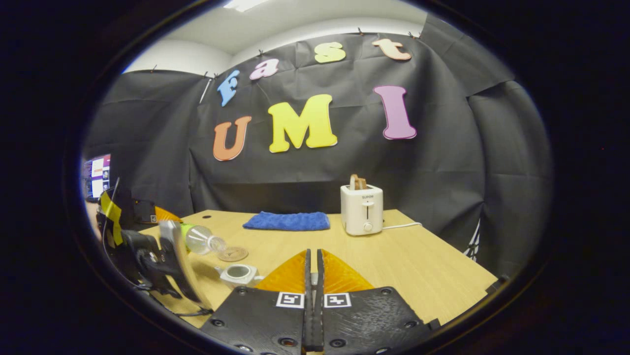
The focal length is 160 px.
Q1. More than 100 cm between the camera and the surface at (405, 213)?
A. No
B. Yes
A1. A.

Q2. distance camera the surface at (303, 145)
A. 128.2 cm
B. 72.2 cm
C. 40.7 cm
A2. B.

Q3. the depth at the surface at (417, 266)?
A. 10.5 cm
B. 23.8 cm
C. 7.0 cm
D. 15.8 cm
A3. B.

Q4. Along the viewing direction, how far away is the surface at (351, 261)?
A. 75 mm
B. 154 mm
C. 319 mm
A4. C.

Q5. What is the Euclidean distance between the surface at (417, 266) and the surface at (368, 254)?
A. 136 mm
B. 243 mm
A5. A.

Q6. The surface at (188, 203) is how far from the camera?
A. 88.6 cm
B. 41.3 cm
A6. A.

